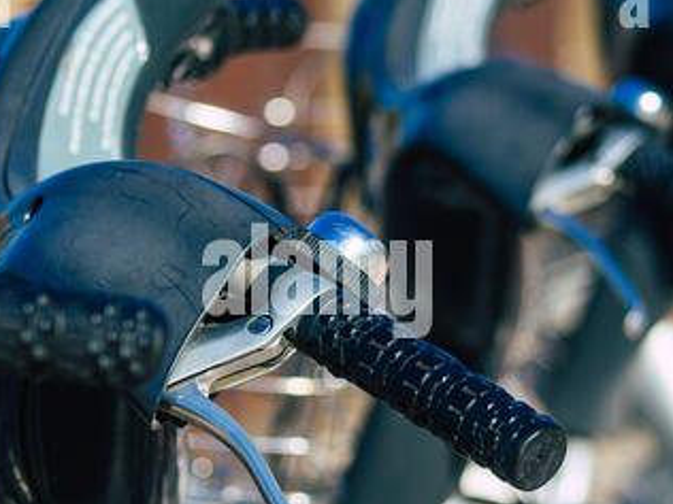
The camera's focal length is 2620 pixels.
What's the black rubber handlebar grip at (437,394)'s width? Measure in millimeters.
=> I'd put it at 27 mm.
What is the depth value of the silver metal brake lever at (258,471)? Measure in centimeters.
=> Approximately 95 cm.
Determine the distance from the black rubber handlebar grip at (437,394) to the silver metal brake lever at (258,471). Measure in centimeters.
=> Close to 7 cm.
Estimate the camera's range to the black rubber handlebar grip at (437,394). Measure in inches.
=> Approximately 37 in.
